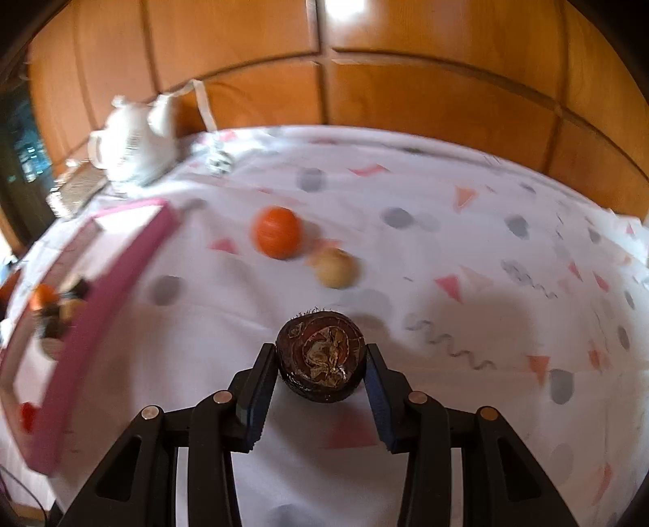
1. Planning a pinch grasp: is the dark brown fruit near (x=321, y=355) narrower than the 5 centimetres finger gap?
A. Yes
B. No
A
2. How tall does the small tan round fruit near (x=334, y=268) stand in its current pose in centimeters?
1.7 centimetres
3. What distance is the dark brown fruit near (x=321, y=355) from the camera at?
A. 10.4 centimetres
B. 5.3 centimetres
A
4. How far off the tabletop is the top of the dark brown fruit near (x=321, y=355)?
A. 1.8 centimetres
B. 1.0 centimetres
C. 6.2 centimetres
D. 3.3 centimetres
D
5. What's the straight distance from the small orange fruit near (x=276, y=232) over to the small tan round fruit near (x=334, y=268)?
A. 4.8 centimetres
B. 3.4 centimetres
A
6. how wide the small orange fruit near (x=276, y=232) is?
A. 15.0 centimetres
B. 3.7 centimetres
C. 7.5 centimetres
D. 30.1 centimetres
B
